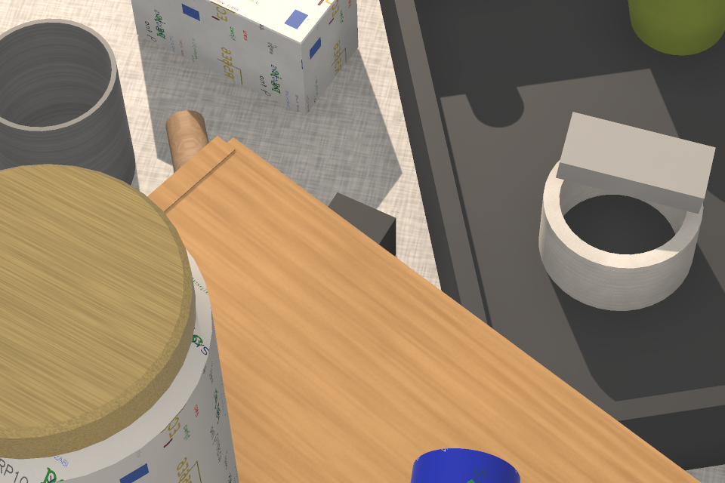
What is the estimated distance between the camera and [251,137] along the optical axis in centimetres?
126.2

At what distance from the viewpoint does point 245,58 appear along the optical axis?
1258 mm

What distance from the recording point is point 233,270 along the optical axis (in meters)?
0.658

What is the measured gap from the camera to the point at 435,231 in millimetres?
1183

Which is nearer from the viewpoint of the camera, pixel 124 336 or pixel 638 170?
pixel 124 336

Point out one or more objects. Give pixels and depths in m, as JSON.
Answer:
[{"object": "block", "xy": [636, 162], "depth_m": 1.155}]

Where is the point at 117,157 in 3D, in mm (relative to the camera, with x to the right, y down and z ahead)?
(-151, -52, 1206)

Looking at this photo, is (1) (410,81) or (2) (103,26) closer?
(1) (410,81)

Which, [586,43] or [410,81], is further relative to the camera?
[586,43]

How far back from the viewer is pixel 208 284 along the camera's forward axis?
655 mm

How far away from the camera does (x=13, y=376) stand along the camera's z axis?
1.592 feet

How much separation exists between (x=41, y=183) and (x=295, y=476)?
14.8cm

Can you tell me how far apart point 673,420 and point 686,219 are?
0.472ft

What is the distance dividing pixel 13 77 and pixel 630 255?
0.395m

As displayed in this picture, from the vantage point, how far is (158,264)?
19.79 inches

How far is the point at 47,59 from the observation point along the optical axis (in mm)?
1220

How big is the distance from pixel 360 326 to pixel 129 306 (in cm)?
16.1

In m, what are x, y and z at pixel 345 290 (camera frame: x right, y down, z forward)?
(-0.006, 0.016, 0.653)
